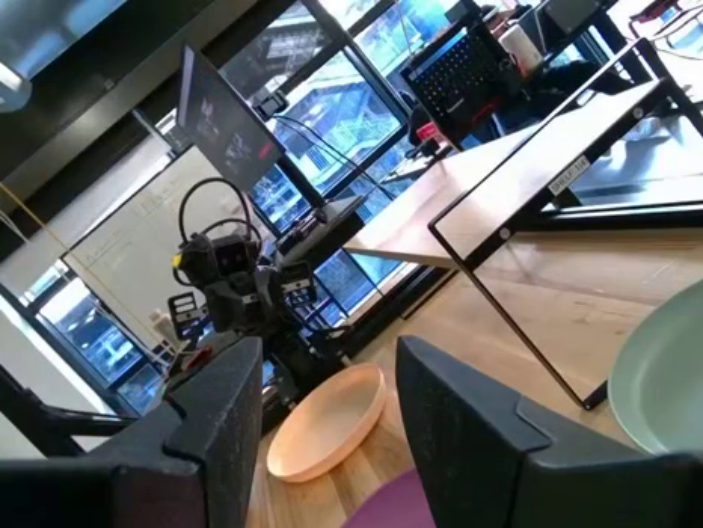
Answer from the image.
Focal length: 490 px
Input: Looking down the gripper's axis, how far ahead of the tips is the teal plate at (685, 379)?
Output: ~0.177 m
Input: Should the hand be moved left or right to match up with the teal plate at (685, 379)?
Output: Right
